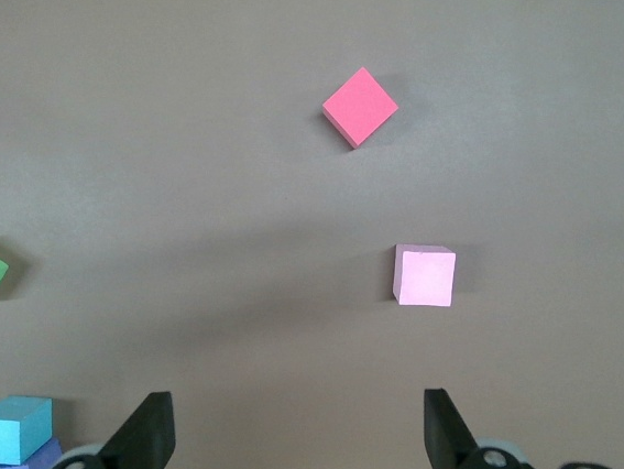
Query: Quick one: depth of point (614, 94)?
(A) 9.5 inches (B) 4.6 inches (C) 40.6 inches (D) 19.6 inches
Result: (D) 19.6 inches
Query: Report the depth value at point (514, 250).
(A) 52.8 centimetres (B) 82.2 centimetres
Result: (A) 52.8 centimetres
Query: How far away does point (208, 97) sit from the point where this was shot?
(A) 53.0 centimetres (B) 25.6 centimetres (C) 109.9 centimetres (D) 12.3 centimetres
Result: (A) 53.0 centimetres
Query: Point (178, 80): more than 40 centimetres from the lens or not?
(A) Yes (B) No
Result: (A) Yes
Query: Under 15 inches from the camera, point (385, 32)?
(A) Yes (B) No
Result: (B) No
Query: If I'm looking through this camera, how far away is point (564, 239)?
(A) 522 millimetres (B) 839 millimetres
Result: (A) 522 millimetres
